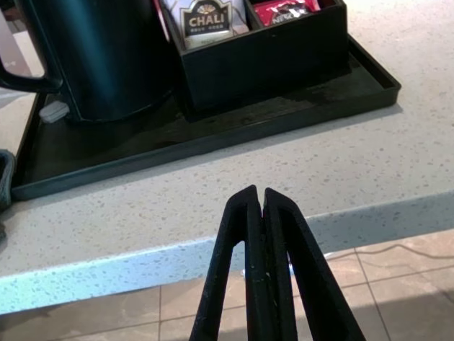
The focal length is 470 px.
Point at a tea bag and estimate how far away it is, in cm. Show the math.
Location: (205, 7)
Edge pixels: (173, 18), (244, 9)
Size in the image = √((244 - 173)² + (18 - 9)²) = 72 px
Physical size ≈ 7.5 cm
Depth = focal length × physical size / size in the image = 470 × 7.5 / 72 = 49.0 cm
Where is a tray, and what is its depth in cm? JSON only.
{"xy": [73, 155], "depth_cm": 47.5}
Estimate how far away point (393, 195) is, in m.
0.349
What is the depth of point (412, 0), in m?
0.572
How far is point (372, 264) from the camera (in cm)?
138.2
